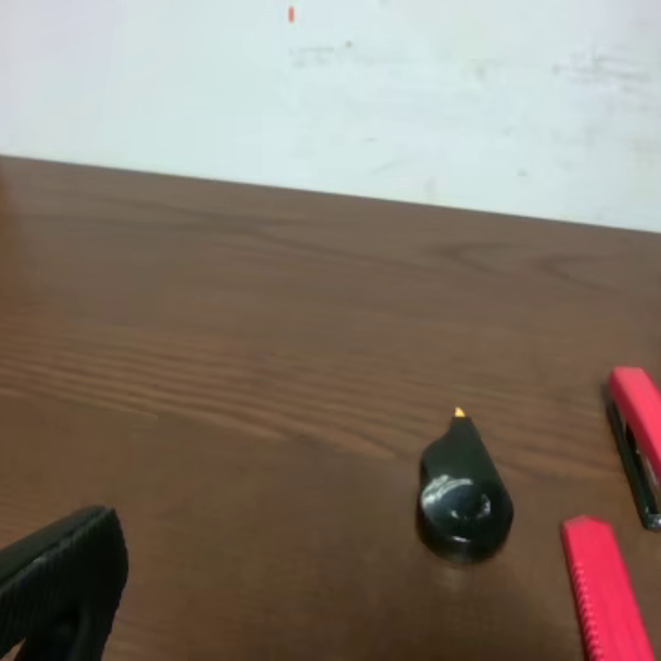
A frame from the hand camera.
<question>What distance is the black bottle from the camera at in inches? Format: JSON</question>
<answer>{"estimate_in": 10.9}</answer>
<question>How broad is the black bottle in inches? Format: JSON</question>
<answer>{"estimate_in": 1.7}</answer>
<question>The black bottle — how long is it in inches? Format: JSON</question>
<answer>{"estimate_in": 2.4}</answer>
